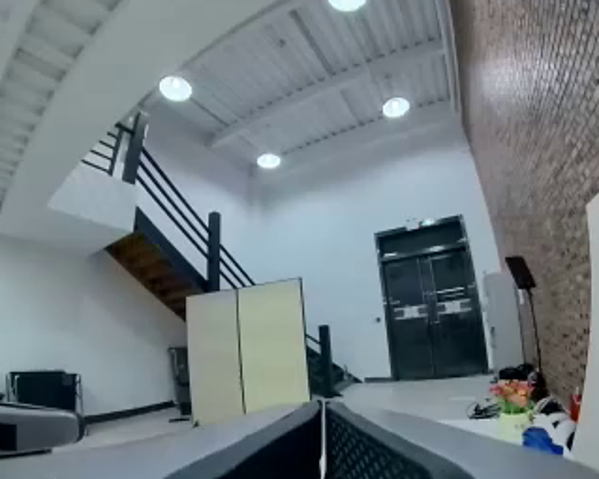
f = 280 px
### How far apart, point to point, are the surface at x=246, y=295 and the surface at x=119, y=370, in m? No need to be exact.
2.6

### How far is the surface at x=113, y=309 located from the surface at x=241, y=263, in m? No need to be exact.
3.0

### Report the depth value at the surface at x=122, y=384. Measure in m. No need to be exact.
3.7

